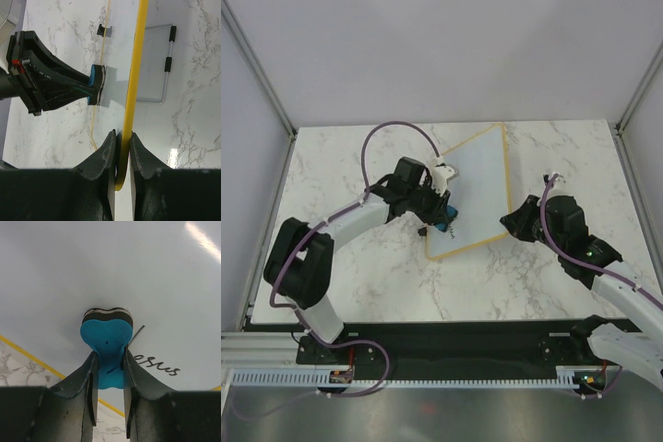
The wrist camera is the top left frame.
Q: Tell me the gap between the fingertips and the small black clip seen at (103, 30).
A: 31.8 centimetres
